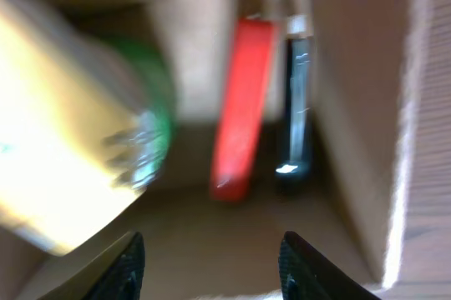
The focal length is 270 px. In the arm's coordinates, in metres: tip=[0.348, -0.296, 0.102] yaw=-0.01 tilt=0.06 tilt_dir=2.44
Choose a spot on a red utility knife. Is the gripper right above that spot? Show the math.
Red utility knife: at (239, 126)
Going straight down, the gripper lands at: (213, 156)
Gap right in the picture ≈ 0.015 m
Gap up in the picture ≈ 0.020 m
Picture right, in the arm's axes = (cos(yaw), sin(yaw)) = (cos(-0.01), sin(-0.01)) = (1.000, -0.010)
Picture up, in the arm's axes = (-sin(yaw), cos(yaw)) = (0.010, 1.000)
Move = gap right · picture right + gap up · picture up = 0.015 · (1.000, -0.010) + 0.020 · (0.010, 1.000) = (0.015, 0.020) m
New position = tip + move = (0.348, -0.296) + (0.015, 0.020) = (0.363, -0.276) m
Length of the move = √(0.015² + 0.020²) = 0.025 m
Lined up (within 0.02 m)? 0.025 ≥ 0.02, so no
